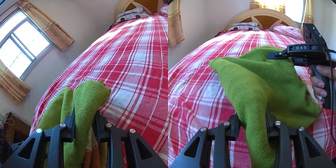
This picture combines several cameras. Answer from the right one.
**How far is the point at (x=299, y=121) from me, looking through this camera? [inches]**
4.9 inches

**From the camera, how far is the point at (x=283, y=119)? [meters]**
0.131 meters

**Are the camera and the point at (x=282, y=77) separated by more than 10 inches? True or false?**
false

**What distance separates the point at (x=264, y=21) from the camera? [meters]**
1.313 meters

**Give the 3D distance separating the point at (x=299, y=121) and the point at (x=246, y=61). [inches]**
6.9 inches

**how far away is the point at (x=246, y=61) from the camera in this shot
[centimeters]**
18.2 centimeters

